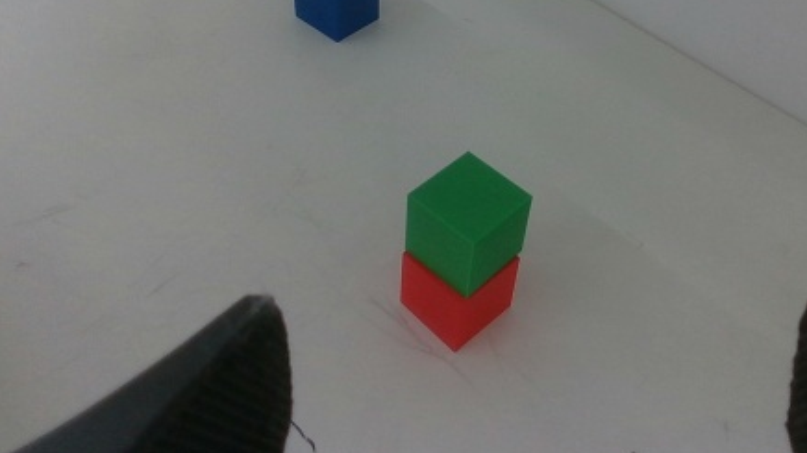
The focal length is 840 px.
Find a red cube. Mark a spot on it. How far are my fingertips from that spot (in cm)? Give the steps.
Where the fingertips would meet: pixel (548, 352), depth ≈ 11.9 cm
Red cube: pixel (454, 313), depth ≈ 49.5 cm
Ahead = object depth − fingertip depth = 49.5 − 11.9 = 37.6 cm
Right of the fingertips ≈ -3.5 cm
Down from the fingertips ≈ 7.7 cm
Distance = √(ahead² + right² + down²) = √(37.6² + (-3.5)² + 7.7²) = 38.5 cm
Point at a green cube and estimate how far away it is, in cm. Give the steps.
Pixel: (467, 206)
Edge pixels: (429, 266), (503, 176)
Size in the image = √((503 − 429)² + (266 − 176)²) = 117 px
Physical size ≈ 6.8 cm
Distance from the camera = focal length × physical size / size in the image = 840 × 6.8 / 117 = 48.8 cm
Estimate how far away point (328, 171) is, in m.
0.607
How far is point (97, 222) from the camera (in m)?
0.552
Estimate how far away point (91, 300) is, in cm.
51.2
